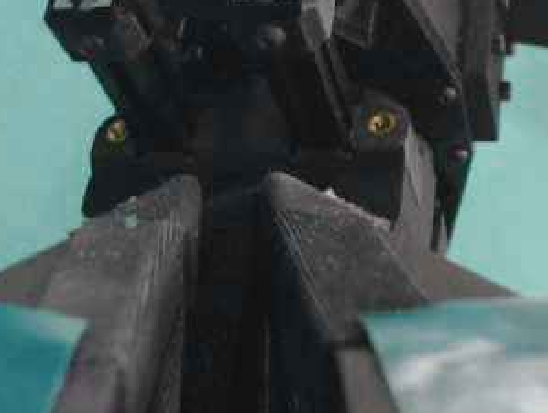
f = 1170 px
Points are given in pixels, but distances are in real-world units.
point-to-point distance the point at 81,307–the point at 382,371: 2.9 cm
the point at 519,112 z-depth: 70.7 cm
the point at 387,388 to the point at 347,261 straight line: 2.8 cm
the point at 547,85 depth (from camera): 74.4 cm
camera-nearest of the point at 382,371 and the point at 347,261: The point at 382,371
sensor-to-point at 387,388 distance: 8.4 cm
lens-to-point at 81,307 distance: 10.1 cm
the point at 33,362 observed depth: 8.4 cm
